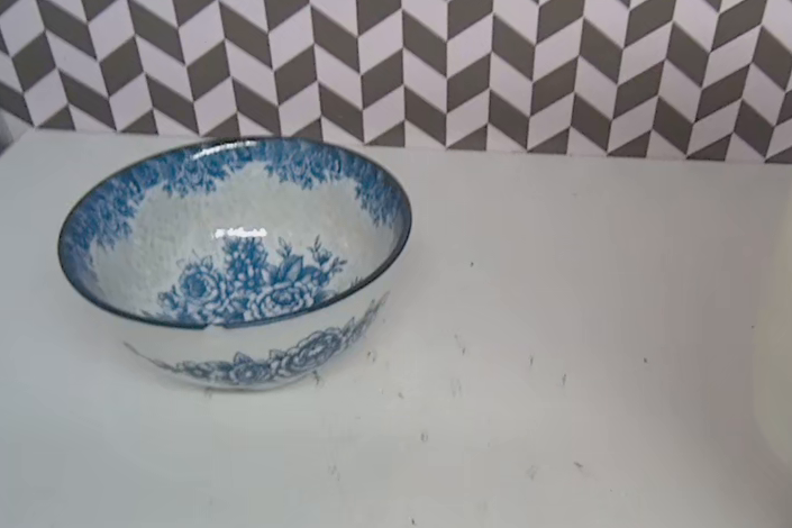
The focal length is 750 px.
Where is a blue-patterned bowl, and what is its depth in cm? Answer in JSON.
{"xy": [230, 245], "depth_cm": 31.5}
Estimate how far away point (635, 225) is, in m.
0.376
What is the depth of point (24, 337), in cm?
30.8
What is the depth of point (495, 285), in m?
0.336
